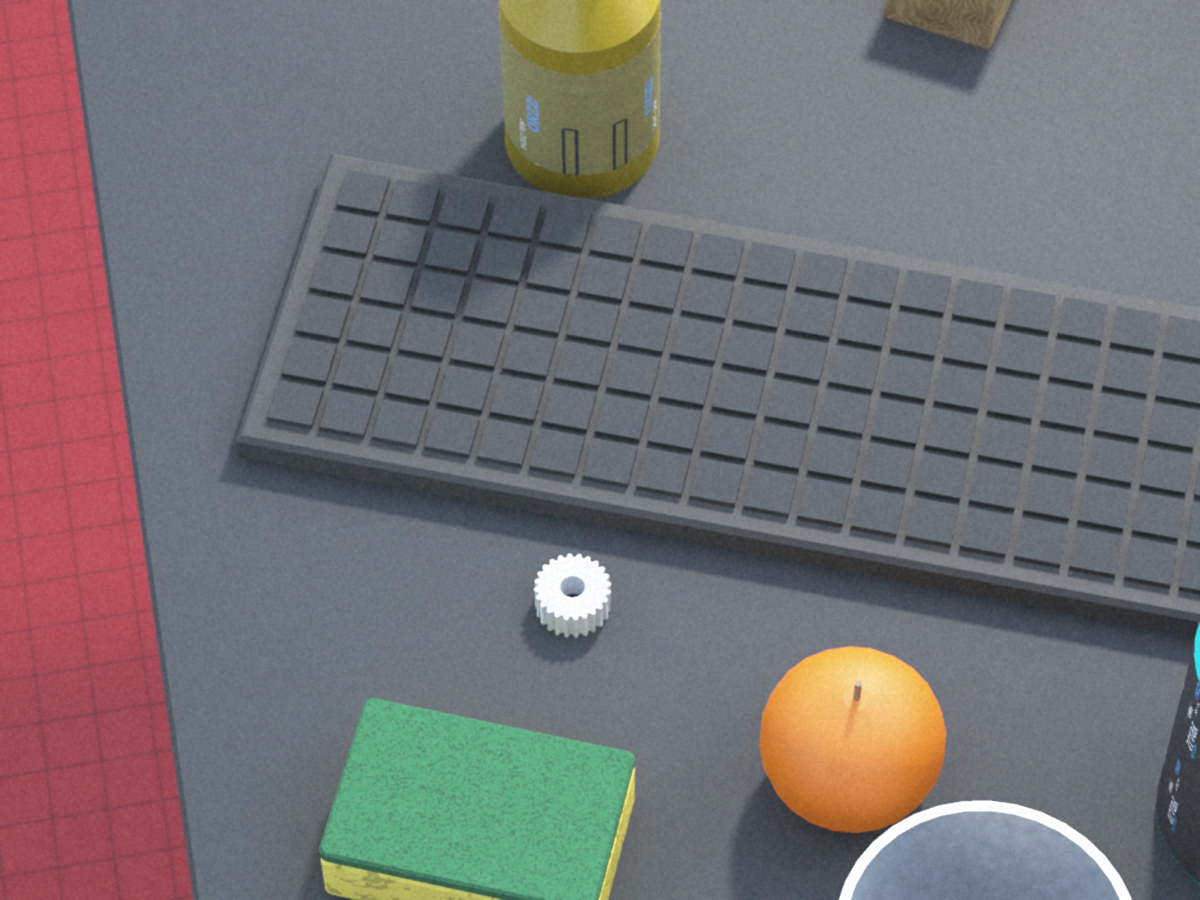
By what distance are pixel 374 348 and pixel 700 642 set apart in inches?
6.38

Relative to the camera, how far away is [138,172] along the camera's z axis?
4.625 feet

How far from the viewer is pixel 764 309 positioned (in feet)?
4.441

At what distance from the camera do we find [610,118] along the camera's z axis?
4.474 ft

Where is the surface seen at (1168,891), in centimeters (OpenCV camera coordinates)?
(18.8, 14.6, 124.7)

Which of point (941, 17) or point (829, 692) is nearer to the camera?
point (829, 692)

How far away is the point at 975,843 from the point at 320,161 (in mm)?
405

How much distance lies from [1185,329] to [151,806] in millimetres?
1122

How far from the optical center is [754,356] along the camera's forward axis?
134.3cm

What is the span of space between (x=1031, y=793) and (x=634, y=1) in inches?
12.21

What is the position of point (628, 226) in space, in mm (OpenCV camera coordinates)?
(10, -81, 1374)

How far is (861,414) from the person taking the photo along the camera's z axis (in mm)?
1329

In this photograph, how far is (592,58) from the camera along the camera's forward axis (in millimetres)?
1332

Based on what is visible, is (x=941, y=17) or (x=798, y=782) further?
(x=941, y=17)

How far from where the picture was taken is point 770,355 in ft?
4.406

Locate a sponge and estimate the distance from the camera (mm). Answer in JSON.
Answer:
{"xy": [473, 811], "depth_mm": 1230}

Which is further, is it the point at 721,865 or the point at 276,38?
the point at 276,38

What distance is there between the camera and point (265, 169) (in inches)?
55.52
